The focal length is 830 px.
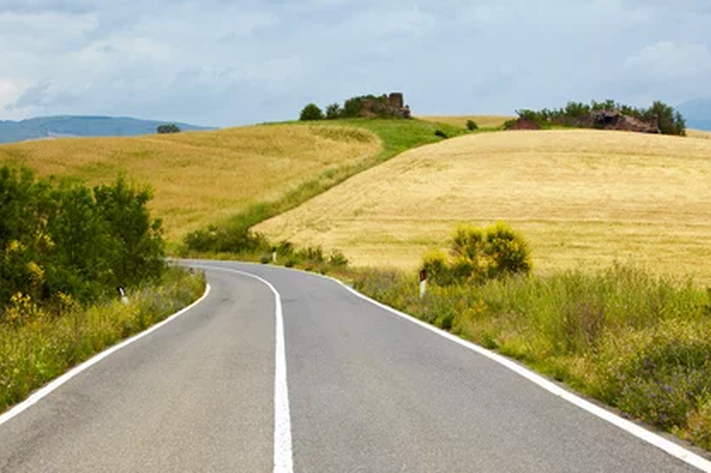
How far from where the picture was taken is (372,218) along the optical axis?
5919 cm

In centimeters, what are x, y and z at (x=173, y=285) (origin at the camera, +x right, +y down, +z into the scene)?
(-634, 170, 2860)

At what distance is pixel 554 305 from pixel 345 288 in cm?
1835

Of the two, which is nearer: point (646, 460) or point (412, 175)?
point (646, 460)

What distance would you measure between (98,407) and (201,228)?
58942 millimetres

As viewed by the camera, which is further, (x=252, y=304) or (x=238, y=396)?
(x=252, y=304)

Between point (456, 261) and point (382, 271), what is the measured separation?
16.0 feet

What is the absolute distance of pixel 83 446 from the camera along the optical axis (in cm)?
659

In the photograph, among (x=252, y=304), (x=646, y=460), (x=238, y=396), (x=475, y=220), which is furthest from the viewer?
(x=475, y=220)

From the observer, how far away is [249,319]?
63.7 ft

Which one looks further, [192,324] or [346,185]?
[346,185]

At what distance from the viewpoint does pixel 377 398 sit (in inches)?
346

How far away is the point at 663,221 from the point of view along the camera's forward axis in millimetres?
49096

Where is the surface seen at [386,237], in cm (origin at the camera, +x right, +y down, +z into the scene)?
(190, 7, 5179)

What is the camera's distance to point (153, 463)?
19.8 ft

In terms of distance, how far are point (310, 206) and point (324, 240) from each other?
17.2 meters

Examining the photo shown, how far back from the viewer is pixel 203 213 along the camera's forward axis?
7190cm

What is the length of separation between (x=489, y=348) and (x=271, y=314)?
8.89m

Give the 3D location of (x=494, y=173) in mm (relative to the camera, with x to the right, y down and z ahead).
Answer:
(11629, -5229, 70871)

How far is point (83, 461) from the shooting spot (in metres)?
6.09

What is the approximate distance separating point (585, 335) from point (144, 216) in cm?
2065

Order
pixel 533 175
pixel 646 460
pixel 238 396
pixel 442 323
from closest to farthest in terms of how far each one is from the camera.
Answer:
pixel 646 460
pixel 238 396
pixel 442 323
pixel 533 175

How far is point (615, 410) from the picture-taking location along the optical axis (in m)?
8.22
